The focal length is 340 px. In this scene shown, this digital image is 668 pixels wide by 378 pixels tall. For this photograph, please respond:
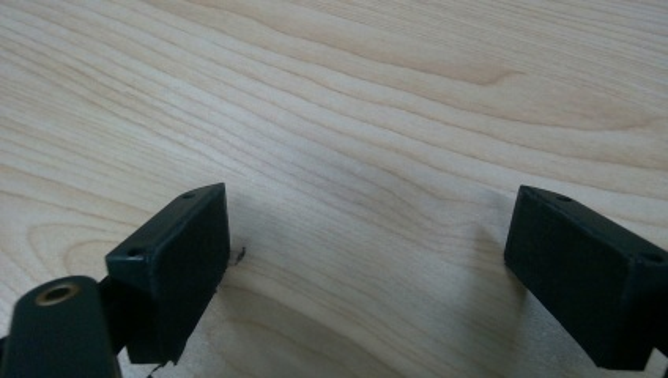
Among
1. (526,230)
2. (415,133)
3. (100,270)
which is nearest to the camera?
(526,230)

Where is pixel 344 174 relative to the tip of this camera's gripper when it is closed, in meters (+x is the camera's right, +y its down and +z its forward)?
(-0.005, -0.011, 0.002)

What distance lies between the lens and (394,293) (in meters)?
0.097

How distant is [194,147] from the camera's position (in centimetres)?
12.0

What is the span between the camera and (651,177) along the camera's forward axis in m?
0.113

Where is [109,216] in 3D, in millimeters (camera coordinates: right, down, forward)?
(-72, 9, 109)

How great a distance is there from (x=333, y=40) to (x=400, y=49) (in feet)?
0.094

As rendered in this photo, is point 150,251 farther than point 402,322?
No

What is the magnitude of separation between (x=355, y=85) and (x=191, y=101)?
0.062 m

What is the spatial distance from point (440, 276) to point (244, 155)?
74 millimetres

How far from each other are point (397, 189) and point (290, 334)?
54 millimetres

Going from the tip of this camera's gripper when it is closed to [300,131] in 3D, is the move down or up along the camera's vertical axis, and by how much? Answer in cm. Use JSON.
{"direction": "up", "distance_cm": 2.7}

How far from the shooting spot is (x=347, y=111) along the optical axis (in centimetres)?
12.6

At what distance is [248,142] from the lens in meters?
0.121

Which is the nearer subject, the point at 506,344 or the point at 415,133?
the point at 506,344

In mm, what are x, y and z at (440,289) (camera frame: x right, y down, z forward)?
(31, 29, 98)

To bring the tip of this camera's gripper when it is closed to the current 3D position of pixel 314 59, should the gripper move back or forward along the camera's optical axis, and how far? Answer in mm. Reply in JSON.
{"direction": "forward", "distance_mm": 26}

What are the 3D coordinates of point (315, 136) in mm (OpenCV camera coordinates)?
(-6, -19, 121)

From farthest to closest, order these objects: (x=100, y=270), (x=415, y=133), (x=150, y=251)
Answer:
(x=415, y=133), (x=100, y=270), (x=150, y=251)

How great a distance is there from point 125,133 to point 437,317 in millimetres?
121

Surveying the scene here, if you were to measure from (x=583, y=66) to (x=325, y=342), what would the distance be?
143 millimetres

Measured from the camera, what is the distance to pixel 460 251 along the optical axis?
10.3 cm

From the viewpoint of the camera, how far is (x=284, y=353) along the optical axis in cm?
9.1

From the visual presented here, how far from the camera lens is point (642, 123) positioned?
4.84 inches

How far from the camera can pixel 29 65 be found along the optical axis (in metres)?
0.138

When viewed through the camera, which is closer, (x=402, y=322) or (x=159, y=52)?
(x=402, y=322)

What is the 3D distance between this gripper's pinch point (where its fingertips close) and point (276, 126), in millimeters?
43
